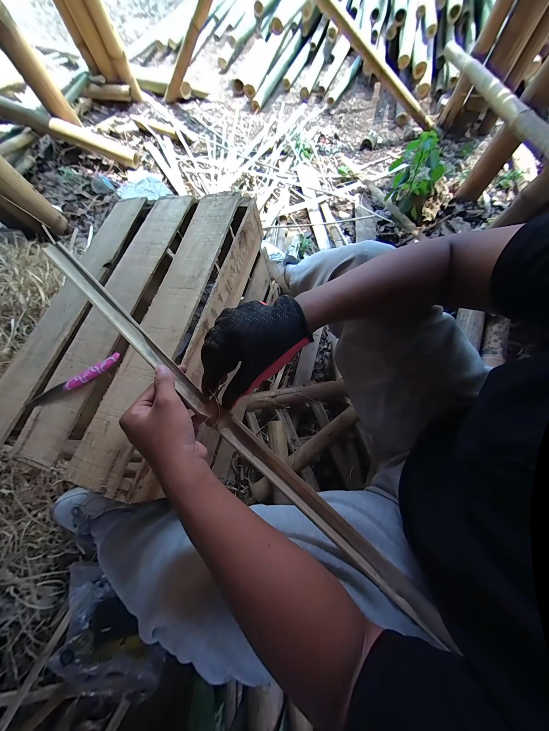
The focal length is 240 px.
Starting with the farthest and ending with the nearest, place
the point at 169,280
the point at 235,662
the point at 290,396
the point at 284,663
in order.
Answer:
the point at 290,396, the point at 169,280, the point at 235,662, the point at 284,663

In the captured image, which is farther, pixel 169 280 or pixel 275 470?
pixel 169 280

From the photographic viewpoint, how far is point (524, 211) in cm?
58.7

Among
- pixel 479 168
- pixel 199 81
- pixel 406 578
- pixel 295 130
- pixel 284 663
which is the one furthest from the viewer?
pixel 199 81

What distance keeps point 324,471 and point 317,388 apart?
0.247 meters

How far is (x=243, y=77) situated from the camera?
184.2 cm

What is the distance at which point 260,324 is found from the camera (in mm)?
271

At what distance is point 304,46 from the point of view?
4.773 ft

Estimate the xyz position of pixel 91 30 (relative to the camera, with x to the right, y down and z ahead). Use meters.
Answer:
(-0.862, -1.581, 1.134)

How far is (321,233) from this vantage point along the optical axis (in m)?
0.999

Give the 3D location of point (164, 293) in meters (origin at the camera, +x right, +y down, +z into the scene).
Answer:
(-0.203, -0.132, 0.443)

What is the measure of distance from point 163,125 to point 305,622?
191.8cm

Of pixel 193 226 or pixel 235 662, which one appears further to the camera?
pixel 193 226

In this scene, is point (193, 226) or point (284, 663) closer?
point (284, 663)

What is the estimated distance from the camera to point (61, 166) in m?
1.169

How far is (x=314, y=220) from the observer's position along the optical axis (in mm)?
1004

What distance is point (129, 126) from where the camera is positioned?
1.270 metres

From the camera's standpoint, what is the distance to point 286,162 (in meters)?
1.194

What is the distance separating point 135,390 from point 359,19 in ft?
8.150

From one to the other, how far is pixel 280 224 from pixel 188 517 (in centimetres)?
106.1

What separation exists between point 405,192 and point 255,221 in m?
0.750

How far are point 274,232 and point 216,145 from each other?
696 mm

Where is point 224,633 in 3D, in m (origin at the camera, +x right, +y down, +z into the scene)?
(-0.051, 0.273, 0.244)
